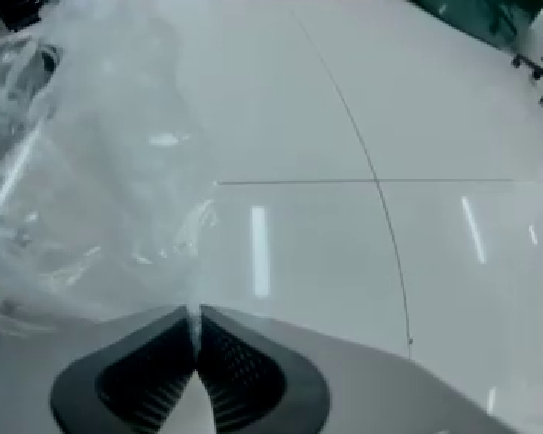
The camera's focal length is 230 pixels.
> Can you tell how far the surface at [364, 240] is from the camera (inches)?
15.1 in
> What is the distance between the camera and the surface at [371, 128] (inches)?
19.0 in
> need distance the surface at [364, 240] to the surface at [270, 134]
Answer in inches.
9.9 in
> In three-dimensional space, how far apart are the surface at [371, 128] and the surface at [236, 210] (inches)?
13.8 in
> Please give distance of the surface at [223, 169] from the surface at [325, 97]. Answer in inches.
12.0 in
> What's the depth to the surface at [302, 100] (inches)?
19.0 in
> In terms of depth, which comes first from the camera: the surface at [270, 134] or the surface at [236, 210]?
the surface at [236, 210]
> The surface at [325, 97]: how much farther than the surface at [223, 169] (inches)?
4.3 in
